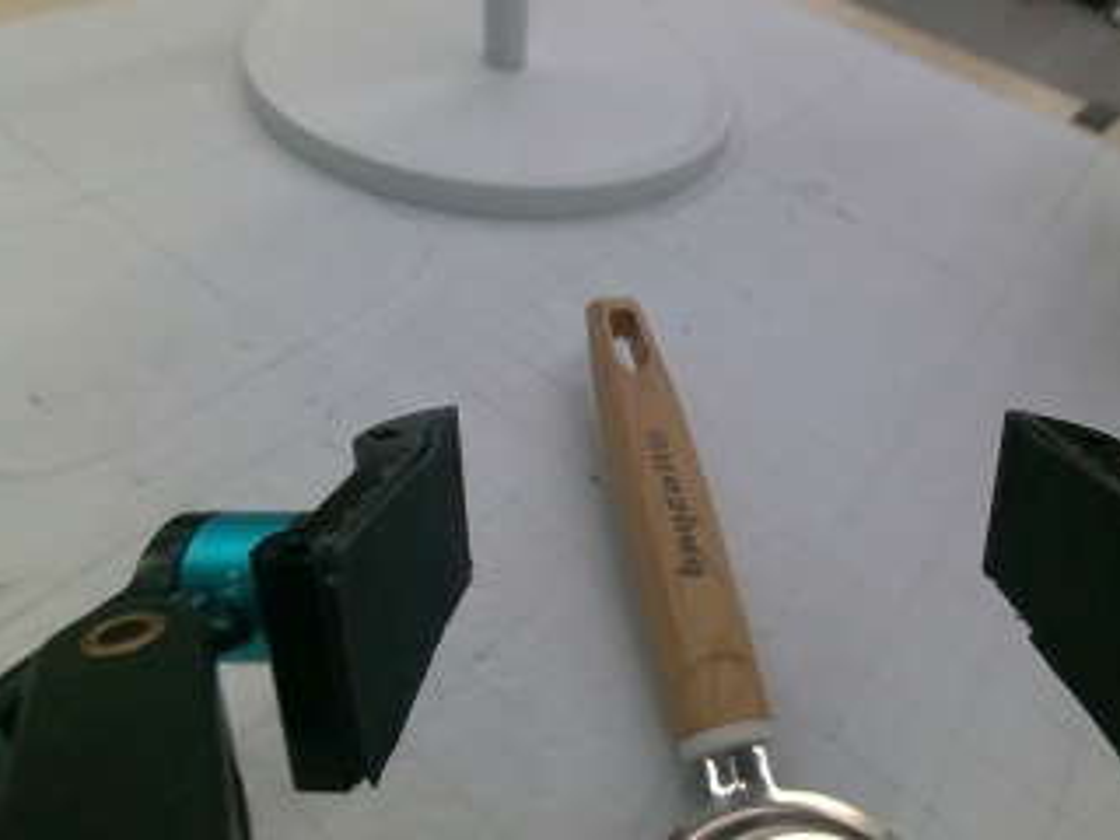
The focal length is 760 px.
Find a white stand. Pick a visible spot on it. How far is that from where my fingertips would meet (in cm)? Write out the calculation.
Where the fingertips would meet: at (719, 470), depth: about 11.4 cm
White stand: at (404, 89), depth: about 30.1 cm
Ahead = object depth - fingertip depth = 30.1 - 11.4 = 18.7 cm
Right of the fingertips: about -10.9 cm
Down from the fingertips: about -13.9 cm
Straight-line distance = sqrt(ahead^2 + right^2 + down^2) = sqrt(18.7^2 + (-10.9)^2 + (-13.9)^2) = 25.7 cm
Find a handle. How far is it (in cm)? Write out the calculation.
Pixel: (684, 568)
Edge pixels: (628, 534), (716, 512)
Apparent size = sqrt((716 - 628)^2 + (534 - 512)^2) = 91 px
True size: about 2.1 cm
Distance from the camera = focal length * true size / apparent size = 760 * 2.1 / 91 = 17.5 cm
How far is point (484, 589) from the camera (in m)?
0.180
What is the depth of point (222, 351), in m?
0.213
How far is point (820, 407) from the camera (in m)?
0.239
